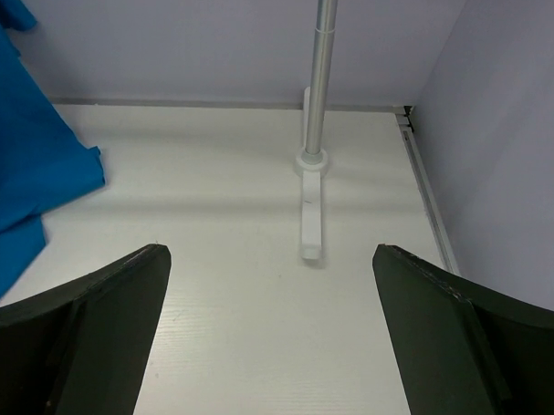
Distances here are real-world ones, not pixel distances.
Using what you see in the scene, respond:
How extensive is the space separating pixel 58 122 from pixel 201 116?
244 millimetres

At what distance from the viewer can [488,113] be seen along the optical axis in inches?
20.68

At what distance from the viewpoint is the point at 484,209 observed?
1.756 feet

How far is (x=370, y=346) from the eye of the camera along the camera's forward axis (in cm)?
46.9

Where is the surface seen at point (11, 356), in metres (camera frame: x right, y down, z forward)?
(-0.047, 0.026, 0.062)

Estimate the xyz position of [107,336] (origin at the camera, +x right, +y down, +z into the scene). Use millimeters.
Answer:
(-46, 35, 97)

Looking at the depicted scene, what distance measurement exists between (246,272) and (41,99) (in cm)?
44.4

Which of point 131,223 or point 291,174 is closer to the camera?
point 131,223

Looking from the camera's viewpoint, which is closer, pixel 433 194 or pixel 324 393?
pixel 324 393

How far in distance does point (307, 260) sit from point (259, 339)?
0.132 metres

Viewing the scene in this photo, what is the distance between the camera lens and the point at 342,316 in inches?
19.23

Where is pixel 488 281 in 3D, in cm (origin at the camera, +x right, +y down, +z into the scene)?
(30.6, 10.7, 52.2)

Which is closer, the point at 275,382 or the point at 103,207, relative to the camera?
the point at 275,382

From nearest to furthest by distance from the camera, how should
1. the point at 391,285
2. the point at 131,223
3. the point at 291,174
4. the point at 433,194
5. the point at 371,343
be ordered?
the point at 391,285 → the point at 371,343 → the point at 131,223 → the point at 291,174 → the point at 433,194

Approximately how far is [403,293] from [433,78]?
0.671 m

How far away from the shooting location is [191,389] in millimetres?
426

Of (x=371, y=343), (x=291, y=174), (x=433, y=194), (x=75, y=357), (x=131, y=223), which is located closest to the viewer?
(x=75, y=357)

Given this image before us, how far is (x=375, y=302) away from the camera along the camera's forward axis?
50.3cm

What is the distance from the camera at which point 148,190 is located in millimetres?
578

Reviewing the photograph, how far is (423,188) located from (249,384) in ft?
1.433

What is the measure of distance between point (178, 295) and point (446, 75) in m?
0.579

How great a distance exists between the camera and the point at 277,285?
50.6cm

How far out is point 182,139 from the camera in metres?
0.644
